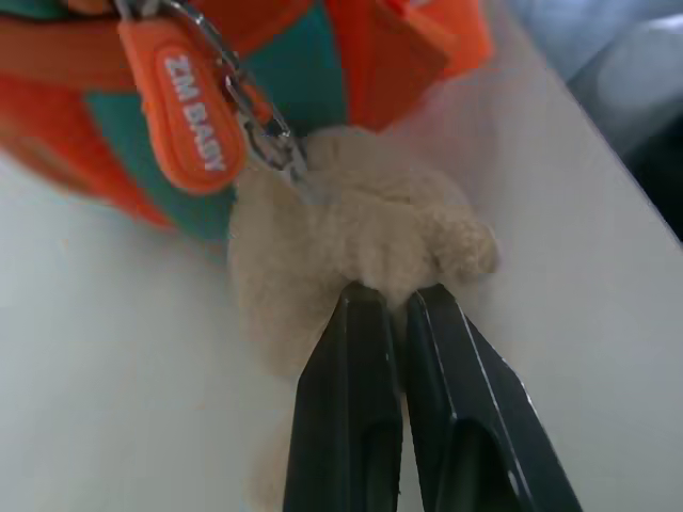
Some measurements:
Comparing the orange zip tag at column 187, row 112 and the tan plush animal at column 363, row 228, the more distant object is the tan plush animal.
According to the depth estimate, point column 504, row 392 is 6.2 cm from the camera.
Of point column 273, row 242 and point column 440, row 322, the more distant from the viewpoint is point column 273, row 242.
